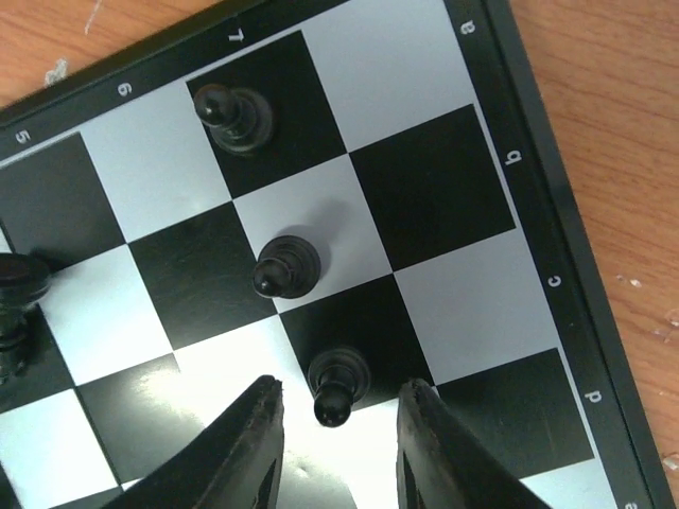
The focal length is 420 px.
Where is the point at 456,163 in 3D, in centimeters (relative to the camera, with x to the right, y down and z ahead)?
(2.8, -2.1, 9.9)

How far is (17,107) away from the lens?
0.109 metres

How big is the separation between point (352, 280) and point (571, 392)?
6.2 cm

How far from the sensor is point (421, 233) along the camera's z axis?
10.2 centimetres

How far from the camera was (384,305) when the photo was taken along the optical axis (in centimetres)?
10.5

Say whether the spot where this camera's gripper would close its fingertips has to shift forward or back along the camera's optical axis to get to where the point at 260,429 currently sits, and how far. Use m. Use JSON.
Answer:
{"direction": "back", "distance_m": 0.023}

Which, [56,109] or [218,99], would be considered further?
[56,109]

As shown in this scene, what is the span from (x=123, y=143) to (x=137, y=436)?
8.1 centimetres

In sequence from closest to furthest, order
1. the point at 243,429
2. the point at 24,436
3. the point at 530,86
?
1. the point at 243,429
2. the point at 530,86
3. the point at 24,436

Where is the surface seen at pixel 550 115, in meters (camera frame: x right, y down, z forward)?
(0.057, -0.037, 0.111)

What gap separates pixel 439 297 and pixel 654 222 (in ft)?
0.212

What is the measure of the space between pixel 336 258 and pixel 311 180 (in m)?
0.020

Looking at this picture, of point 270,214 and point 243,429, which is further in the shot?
point 270,214

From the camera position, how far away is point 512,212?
0.099 m

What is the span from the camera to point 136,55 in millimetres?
104

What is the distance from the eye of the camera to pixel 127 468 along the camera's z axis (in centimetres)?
11.8

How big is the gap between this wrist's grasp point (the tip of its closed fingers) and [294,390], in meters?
0.020

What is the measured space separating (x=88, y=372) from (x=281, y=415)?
0.059 meters

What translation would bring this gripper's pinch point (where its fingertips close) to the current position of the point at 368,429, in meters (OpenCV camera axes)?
(0.006, 0.015, 0.014)

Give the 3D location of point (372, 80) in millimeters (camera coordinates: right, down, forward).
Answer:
(8, -41, 99)

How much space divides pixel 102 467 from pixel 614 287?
0.155 metres

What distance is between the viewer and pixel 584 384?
0.103 meters

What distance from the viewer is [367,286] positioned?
0.105 m

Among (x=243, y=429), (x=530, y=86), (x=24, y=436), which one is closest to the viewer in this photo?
(x=243, y=429)

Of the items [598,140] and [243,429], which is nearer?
[243,429]

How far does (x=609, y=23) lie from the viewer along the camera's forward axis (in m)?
0.107

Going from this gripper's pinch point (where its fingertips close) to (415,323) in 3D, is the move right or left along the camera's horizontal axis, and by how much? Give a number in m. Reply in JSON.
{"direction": "right", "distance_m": 0.018}
